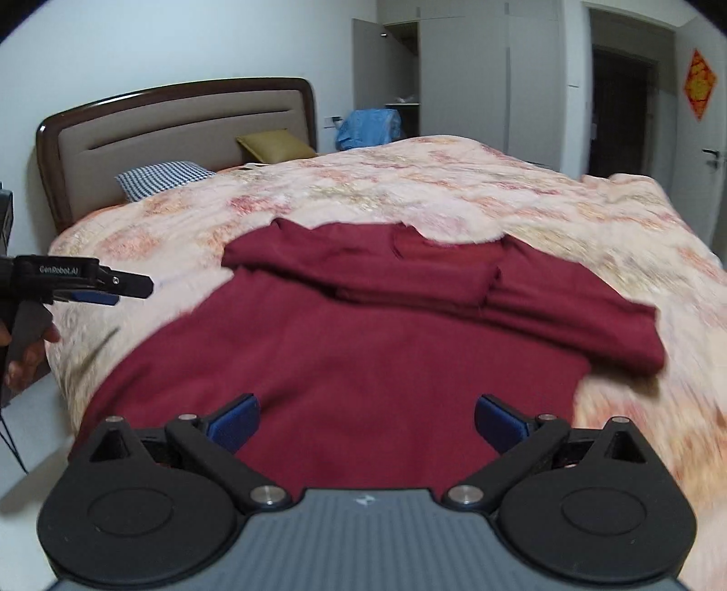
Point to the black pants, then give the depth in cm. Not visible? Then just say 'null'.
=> null
Which of these two is further from the camera: the black-and-white houndstooth pillow, the point at <129, 439>? Answer in a sentence. Not visible? Then just say 'null'.
=> Looking at the black-and-white houndstooth pillow and the point at <129, 439>, the one further back is the black-and-white houndstooth pillow.
Locate the beige headboard and estimate the distance from the camera (cm). Not visible? Then just say 'null'.
=> <182, 123>, 141.1 cm
Compare the point at <603, 150> with the point at <408, 346>: which one is closer to the camera? Answer in a sentence.
=> Comparing the point at <603, 150> and the point at <408, 346>, the smaller distance from the camera belongs to the point at <408, 346>.
Point to the dark red garment, then give the depth in cm. Not visible? Then just say 'null'.
=> <364, 346>, 26.2 cm
Can the camera see the olive-gold cushion right now?
=> yes
